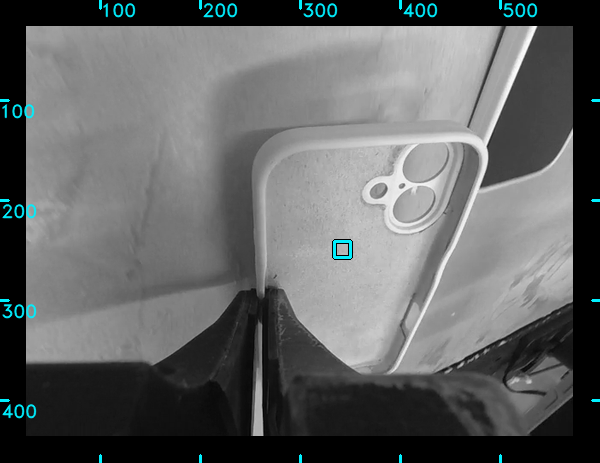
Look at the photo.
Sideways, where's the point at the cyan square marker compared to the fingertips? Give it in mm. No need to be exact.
32 millimeters right
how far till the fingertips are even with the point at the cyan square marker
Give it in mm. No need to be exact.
14 millimeters
